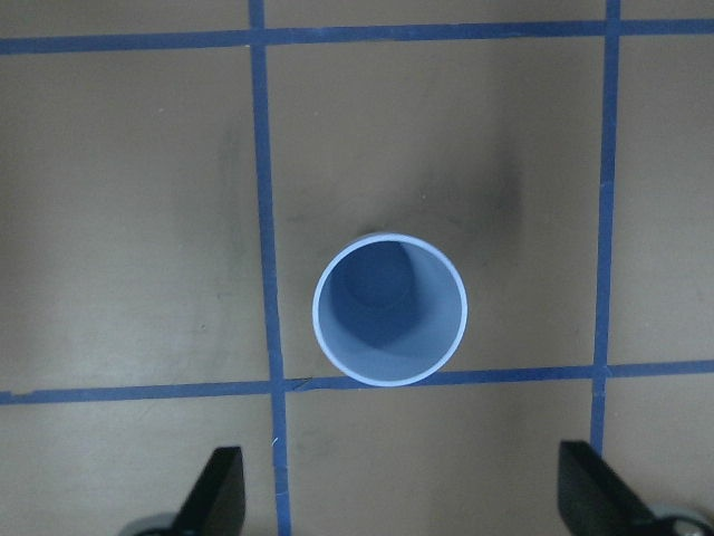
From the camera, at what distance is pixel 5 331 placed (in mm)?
361

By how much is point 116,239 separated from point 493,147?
0.865 ft

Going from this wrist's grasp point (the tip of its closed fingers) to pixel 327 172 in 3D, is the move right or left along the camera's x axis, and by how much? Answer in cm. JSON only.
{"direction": "left", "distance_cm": 3.3}

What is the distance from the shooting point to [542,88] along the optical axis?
34.6 centimetres

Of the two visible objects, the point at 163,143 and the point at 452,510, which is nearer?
the point at 163,143

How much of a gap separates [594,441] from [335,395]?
19.7 cm

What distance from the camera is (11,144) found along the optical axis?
1.120 feet

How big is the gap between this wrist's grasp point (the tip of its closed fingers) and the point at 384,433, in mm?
231

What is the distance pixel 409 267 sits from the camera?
0.36 m

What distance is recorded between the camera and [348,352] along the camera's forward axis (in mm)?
288

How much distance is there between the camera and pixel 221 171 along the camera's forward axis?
34.8 centimetres

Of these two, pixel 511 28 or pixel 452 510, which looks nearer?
pixel 511 28

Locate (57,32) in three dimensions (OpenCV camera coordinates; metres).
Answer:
(-0.194, -0.151, 0.331)

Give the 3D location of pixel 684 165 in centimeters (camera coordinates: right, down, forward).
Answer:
(22.5, -7.1, 35.7)

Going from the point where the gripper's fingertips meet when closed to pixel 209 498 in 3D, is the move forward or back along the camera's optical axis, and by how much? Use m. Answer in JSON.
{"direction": "back", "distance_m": 0.044}

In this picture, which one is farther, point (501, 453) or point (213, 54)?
point (501, 453)

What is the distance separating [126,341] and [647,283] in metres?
0.37

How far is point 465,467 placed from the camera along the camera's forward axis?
1.273 feet

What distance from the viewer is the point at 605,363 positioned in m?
0.38

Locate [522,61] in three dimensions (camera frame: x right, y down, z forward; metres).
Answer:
(0.108, -0.136, 0.343)

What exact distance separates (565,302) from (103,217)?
0.33m

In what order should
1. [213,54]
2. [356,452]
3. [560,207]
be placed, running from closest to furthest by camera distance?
1. [213,54]
2. [560,207]
3. [356,452]

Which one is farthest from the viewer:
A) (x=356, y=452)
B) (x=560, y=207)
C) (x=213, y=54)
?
(x=356, y=452)

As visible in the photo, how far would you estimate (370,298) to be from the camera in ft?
1.20

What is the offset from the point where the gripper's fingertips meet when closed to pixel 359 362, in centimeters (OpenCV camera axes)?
(-1.2, -0.6, 12.3)

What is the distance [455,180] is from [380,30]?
10.9 centimetres

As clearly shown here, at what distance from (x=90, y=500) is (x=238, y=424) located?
0.13 metres
